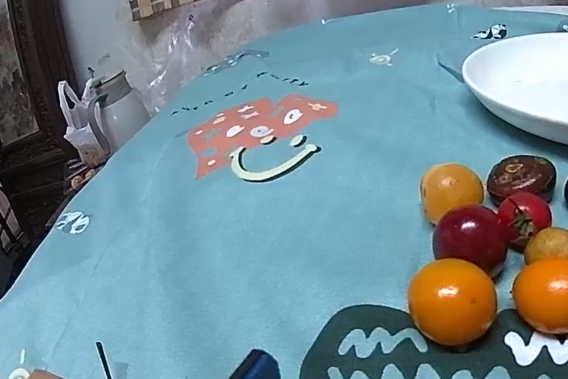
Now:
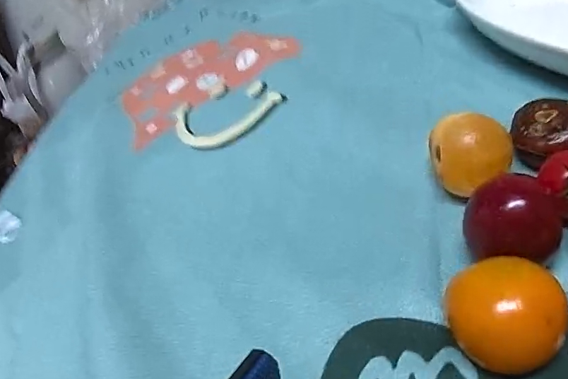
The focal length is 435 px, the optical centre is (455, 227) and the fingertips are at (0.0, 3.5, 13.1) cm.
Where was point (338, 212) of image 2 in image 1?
[348, 232]
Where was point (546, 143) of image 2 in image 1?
[510, 188]
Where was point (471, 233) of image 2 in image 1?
[437, 248]
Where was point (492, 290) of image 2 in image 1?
[437, 280]
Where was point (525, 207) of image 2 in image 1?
[477, 229]
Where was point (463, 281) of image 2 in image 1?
[419, 273]
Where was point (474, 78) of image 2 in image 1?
[472, 140]
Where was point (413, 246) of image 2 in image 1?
[400, 259]
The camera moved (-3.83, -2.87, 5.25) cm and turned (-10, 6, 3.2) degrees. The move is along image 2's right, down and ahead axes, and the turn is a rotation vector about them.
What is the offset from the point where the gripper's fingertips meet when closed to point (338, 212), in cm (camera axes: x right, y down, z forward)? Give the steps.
Same point in image 1: (348, 232)
Lens distortion: small
With the camera's turn undone = (348, 232) rotated by (10, -6, -3.2) degrees = (295, 162)
Parallax in y = 162 − 212 = -50 px
Pixels from centre = 162 − 227 = -65 px
Depth = (focal length × move down − pixels from centre × move ahead) / parallax = (435 × (-2.87) − (-65) × 5.25) / (-50) = (-1248.45 − (-341.25)) / (-50) = -907.2 / (-50) = 18.1 cm
Right of the camera = (x − centre x) × depth / focal length = (338 − 455) × 18.1 / 435 = -4.9 cm
Down from the camera = (y − centre y) × depth / focal length = (212 − 227) × 18.1 / 435 = -0.6 cm
Offset = (right, down, depth) − fingertips = (-4.9, -0.6, 18.1) − (0.0, 3.5, 13.1) = (-4.9, -4.1, 5.0) cm
Between the fingers? no
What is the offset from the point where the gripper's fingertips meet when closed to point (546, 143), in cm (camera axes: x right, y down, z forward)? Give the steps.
Same point in image 1: (510, 188)
Lens distortion: small
With the camera's turn undone = (510, 188) rotated by (10, -6, -3.2) degrees = (461, 108)
Parallax in x = 461 − 546 = -85 px
Pixels from centre = 461 − 455 = 6 px
Depth = (focal length × move right − pixels from centre × move ahead) / parallax = (435 × (-3.83) − 6 × 5.25) / (-85) = (-1666.05 − 31.5) / (-85) = -1697.55 / (-85) = 20.0 cm
Right of the camera = (x − centre x) × depth / focal length = (546 − 455) × 20.0 / 435 = 4.2 cm
Down from the camera = (y − centre y) × depth / focal length = (143 − 227) × 20.0 / 435 = -3.9 cm
Offset = (right, down, depth) − fingertips = (4.2, -3.9, 20.0) − (0.0, 3.5, 13.1) = (4.2, -7.4, 6.9) cm
Between the fingers? no
